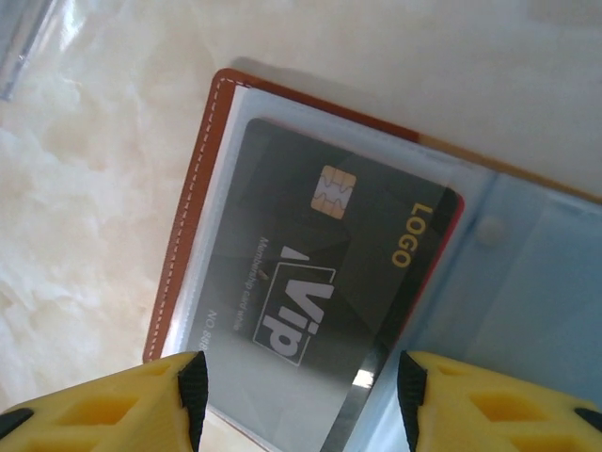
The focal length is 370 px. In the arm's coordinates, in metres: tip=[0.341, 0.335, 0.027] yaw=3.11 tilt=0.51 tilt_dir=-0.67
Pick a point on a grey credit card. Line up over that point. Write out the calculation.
Grey credit card: at (331, 239)
Where the gripper would land: (310, 361)
Offset right in the picture ≈ 0.006 m
Offset up in the picture ≈ 0.033 m
Picture right, in the arm's axes = (cos(yaw), sin(yaw)) = (cos(3.11), sin(3.11)) = (-1.000, 0.032)
Picture up, in the arm's axes = (-sin(yaw), cos(yaw)) = (-0.032, -1.000)
Move = offset right × picture right + offset up × picture up = 0.006 × (-1.000, 0.032) + 0.033 × (-0.032, -1.000) = (-0.007, -0.033) m
New position = tip + move = (0.341, 0.335) + (-0.007, -0.033) = (0.334, 0.302) m
Length of the move = √((-0.007)² + (-0.033)²) = 0.034 m
Lined up before moving (within 0.02 m)? 0.034 ≥ 0.02, so no
